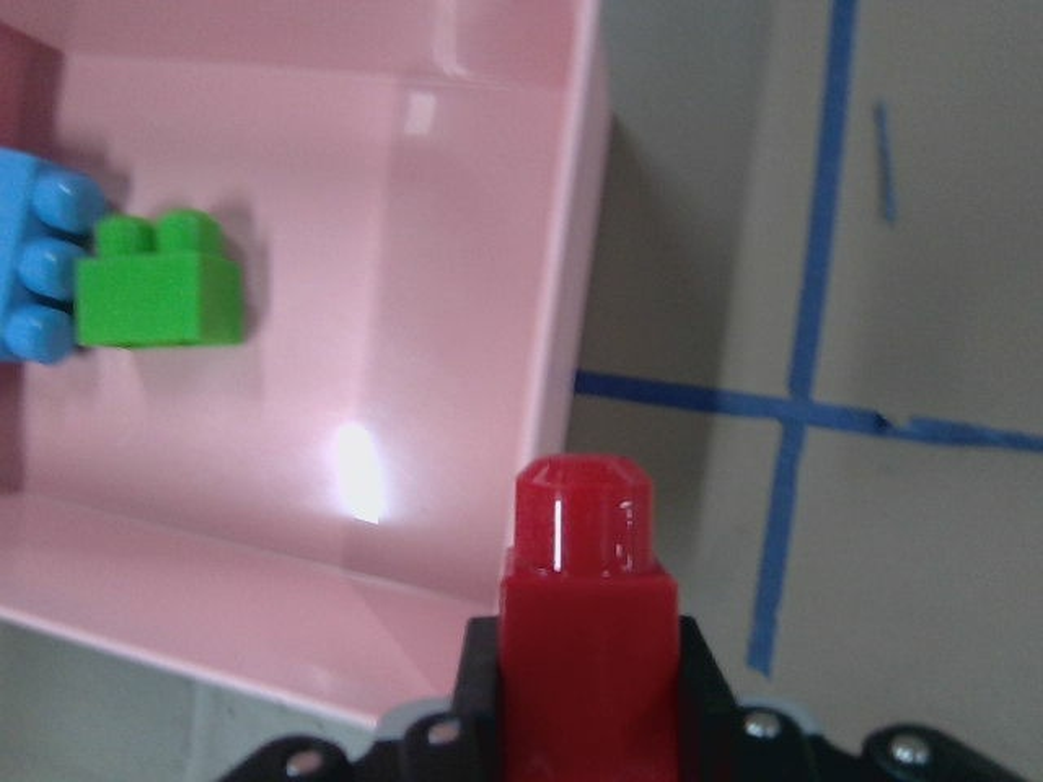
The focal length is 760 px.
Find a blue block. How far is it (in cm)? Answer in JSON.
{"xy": [35, 258], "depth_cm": 34.8}
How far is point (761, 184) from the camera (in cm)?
30.6
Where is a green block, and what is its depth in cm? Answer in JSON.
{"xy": [162, 295], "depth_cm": 32.6}
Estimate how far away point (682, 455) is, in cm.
31.3
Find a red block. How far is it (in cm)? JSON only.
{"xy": [582, 626], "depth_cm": 13.4}
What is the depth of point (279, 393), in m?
0.352
